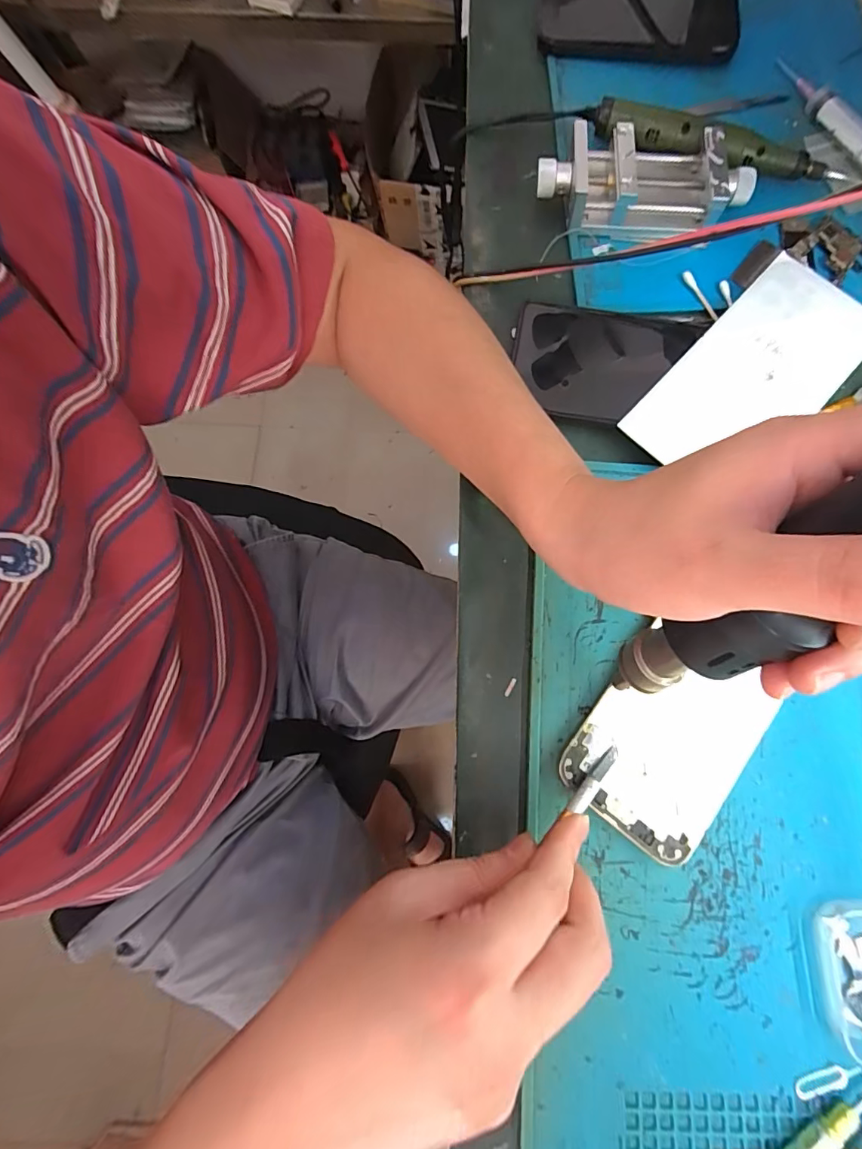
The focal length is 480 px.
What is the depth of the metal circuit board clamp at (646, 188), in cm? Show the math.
Edge pixels: (537, 173), (755, 190)
Real size ~ 14.5 cm
Apparent size = sqrt((755 - 537)**2 + (190 - 173)**2) = 219 px
Depth = focal length * real size / apparent size = 480 * 14.5 / 219 = 31.8 cm
